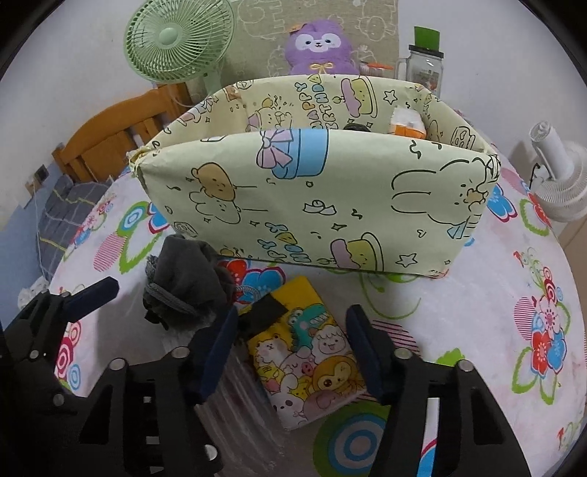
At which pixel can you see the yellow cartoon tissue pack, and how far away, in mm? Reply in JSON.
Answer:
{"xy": [308, 352], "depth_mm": 102}

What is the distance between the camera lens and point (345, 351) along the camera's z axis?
10.0 cm

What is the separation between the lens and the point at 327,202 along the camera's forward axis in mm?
100

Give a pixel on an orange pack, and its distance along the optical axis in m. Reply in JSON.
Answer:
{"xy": [407, 125], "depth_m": 0.117}

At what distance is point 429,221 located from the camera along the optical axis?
0.312ft

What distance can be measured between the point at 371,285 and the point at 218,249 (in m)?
0.109

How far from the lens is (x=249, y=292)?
154 mm

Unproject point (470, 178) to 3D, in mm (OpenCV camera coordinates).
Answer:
(75, -31, 69)

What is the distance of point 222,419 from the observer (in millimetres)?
103

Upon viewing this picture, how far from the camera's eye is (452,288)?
132 mm

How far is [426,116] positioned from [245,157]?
150 millimetres

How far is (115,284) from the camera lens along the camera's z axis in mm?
139

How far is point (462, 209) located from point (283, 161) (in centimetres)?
8.6

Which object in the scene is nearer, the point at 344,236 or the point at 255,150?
the point at 255,150

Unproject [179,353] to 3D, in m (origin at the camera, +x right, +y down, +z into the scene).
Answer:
(-0.043, 0.039, 0.073)

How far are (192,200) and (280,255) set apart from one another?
0.065 metres

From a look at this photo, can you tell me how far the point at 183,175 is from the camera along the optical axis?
3.80 inches

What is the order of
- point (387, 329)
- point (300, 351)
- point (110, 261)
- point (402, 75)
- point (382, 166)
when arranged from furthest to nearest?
point (402, 75)
point (110, 261)
point (387, 329)
point (300, 351)
point (382, 166)

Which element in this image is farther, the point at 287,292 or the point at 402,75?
the point at 402,75
